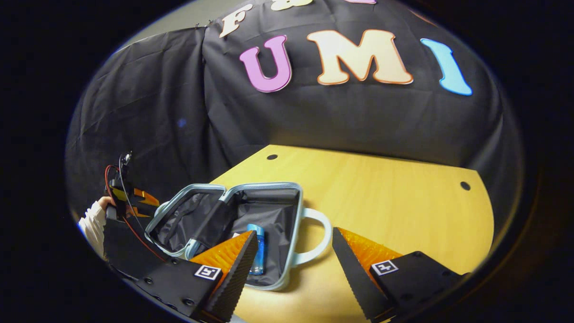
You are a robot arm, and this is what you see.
> Please determine how far apart pixel <194, 128> and pixel <400, 142> are. Give it in centimetres. Reply in plain English.
The actual distance between pixel <194, 128> and pixel <400, 142> is close to 125.1 cm.
> Please report the distance between the lens and pixel <402, 184>. Give it in centimetres. Reply in plain English.
From the viewpoint of this photo, pixel <402, 184> is 40.5 cm away.
> Which lies at a shorter distance from the camera: pixel <400, 142> or pixel <226, 143>? Reply in plain English.
From the camera's viewpoint, the closer of pixel <400, 142> and pixel <226, 143> is pixel <400, 142>.
> Hey, which is nearer the camera, pixel <194, 128> or pixel <344, 67>? Reply in plain English.
For pixel <194, 128> versus pixel <344, 67>, closer to the camera is pixel <344, 67>.
> Do you think pixel <355, 75> or pixel <341, 205> is closer to the camera? Reply in plain English.
Depth-wise, of pixel <355, 75> and pixel <341, 205>, the nearer is pixel <341, 205>.
> How far is pixel <355, 75> away from pixel <402, 184>, in centimetres? Reply in plain English.
Measured point to point, pixel <355, 75> and pixel <402, 184> are 50.0 cm apart.
